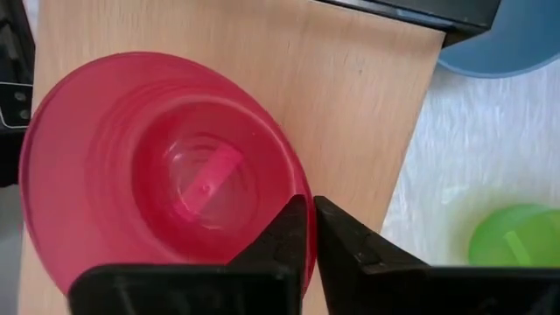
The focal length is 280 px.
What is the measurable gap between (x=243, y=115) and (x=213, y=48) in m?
0.044

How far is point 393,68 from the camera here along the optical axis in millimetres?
139

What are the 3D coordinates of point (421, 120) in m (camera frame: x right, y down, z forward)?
(0.139, -0.039, 0.283)

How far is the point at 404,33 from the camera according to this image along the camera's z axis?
137 mm

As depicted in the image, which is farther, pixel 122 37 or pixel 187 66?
pixel 122 37

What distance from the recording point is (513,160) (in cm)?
28.3

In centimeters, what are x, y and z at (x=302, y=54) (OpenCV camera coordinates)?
(1.0, -5.2, 14.1)

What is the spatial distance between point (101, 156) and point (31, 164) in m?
0.028

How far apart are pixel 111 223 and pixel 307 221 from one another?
0.339 feet

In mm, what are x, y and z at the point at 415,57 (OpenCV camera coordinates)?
(65, -50, 138)

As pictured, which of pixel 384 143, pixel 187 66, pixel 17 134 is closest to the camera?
pixel 187 66

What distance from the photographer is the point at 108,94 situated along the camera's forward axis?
12.4cm

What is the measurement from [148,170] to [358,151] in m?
0.105

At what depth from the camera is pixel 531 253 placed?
262 millimetres

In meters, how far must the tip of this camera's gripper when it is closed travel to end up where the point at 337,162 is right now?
0.045

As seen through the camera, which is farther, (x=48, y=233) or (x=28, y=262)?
(x=28, y=262)

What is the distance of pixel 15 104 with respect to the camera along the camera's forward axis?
0.877ft

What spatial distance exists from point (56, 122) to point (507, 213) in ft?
1.232

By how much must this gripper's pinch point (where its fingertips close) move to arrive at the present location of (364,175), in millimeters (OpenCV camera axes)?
(32, -10, 38)

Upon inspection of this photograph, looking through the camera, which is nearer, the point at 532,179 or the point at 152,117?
the point at 152,117

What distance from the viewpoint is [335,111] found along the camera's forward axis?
0.472 ft

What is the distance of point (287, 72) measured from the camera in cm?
14.3

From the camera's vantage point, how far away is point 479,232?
0.967 ft

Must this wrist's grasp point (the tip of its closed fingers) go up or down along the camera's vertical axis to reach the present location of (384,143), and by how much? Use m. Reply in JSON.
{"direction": "up", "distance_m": 0.026}

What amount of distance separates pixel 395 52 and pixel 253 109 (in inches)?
2.97

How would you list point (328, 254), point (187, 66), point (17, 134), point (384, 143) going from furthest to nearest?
point (17, 134), point (384, 143), point (187, 66), point (328, 254)

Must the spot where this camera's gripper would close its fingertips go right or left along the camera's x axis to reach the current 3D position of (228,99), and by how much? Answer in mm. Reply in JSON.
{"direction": "left", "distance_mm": 34}
